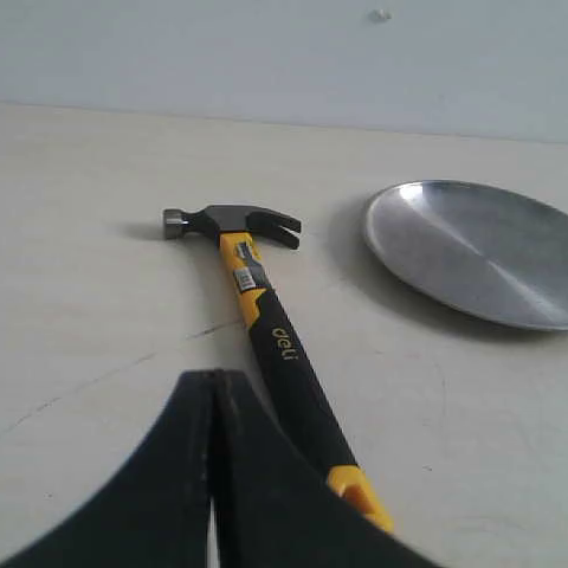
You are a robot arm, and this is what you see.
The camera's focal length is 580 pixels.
The gripper needs to line up with the hammer; what side-to-side move does that take (cm)? Just the number. Count left as positive.
Answer:
-4.7
Forward distance along the gripper's axis, fingertips to the hammer (cm)? Just the number.
Answer:
14.9
quick one: wrist camera frame, up or down for the fingers to point at the hammer
Answer:
down
